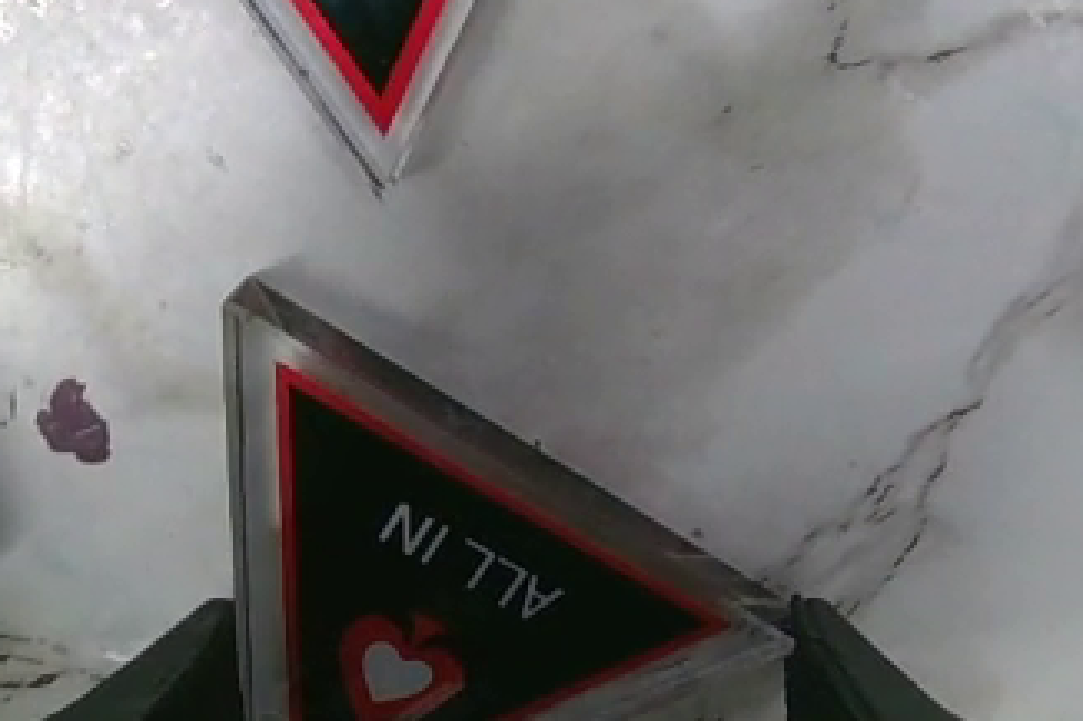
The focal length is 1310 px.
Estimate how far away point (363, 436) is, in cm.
13.1
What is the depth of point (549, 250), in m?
0.135
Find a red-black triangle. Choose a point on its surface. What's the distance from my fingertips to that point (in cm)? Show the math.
Where the fingertips would meet: pixel (520, 630), depth ≈ 14.9 cm
Red-black triangle: pixel (453, 613), depth ≈ 13.6 cm
Forward = object depth - fingertip depth = 13.6 - 14.9 = -1.3 cm
Right of the fingertips ≈ -0.6 cm
Down from the fingertips ≈ -0.3 cm
Distance = √(forward² + right² + down²) = √((-1.3)² + (-0.6)² + (-0.3)²) = 1.5 cm
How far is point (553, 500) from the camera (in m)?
0.136
